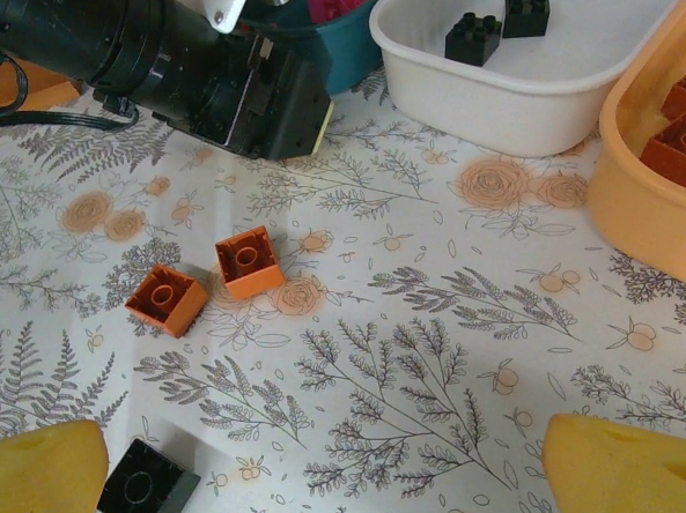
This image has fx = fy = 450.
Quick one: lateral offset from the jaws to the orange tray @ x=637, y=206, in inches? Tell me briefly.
Estimate: 6 in right.
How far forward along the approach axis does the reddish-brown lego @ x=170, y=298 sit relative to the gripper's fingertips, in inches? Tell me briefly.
About 6 in, forward only.
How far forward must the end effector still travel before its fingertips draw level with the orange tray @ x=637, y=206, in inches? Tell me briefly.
5 in from the fingertips.
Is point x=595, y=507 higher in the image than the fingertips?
No.
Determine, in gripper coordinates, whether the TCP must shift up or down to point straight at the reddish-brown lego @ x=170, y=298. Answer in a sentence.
Move down.
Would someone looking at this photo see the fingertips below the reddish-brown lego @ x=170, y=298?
Yes.
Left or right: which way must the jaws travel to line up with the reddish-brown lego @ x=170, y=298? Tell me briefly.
Going by the photo, left.
